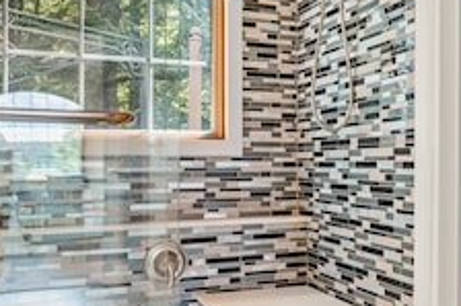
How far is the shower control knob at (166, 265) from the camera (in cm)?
125.2
